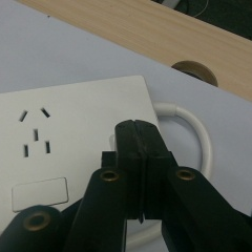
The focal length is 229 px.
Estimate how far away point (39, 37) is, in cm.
20.7
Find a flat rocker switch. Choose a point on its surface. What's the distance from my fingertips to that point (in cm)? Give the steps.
Where the fingertips would meet: at (132, 139), depth: about 11.2 cm
Flat rocker switch: at (39, 193), depth: about 12.5 cm
Ahead = object depth - fingertip depth = 12.5 - 11.2 = 1.3 cm
Right of the fingertips: about -5.0 cm
Down from the fingertips: about 3.1 cm
Straight-line distance = sqrt(ahead^2 + right^2 + down^2) = sqrt(1.3^2 + (-5.0)^2 + 3.1^2) = 6.0 cm
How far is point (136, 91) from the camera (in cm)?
15.8
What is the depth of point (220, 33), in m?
0.25
